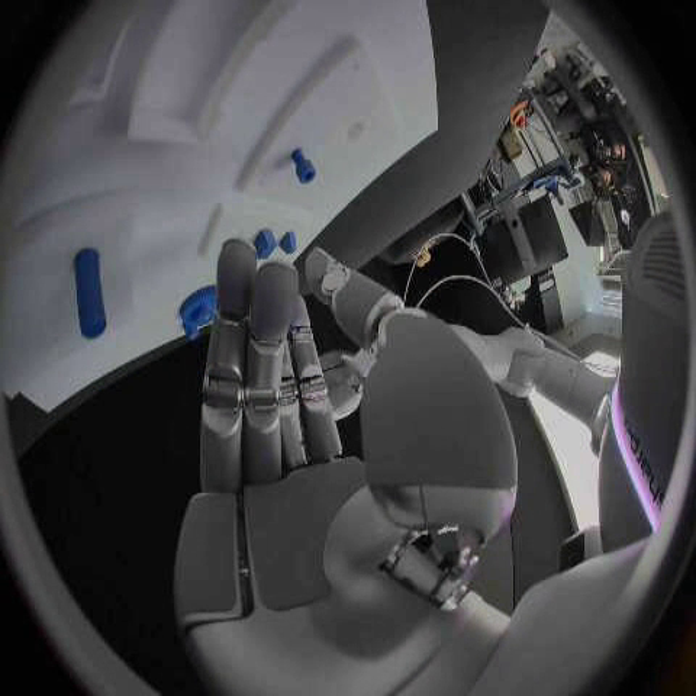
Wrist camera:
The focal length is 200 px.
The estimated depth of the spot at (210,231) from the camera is 0.13 meters.
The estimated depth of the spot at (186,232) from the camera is 0.11 meters.
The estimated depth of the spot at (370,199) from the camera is 0.26 meters.
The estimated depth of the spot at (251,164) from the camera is 0.10 meters.
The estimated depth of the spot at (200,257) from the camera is 0.15 meters.
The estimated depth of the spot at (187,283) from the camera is 0.16 meters.
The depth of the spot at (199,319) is 0.20 meters.
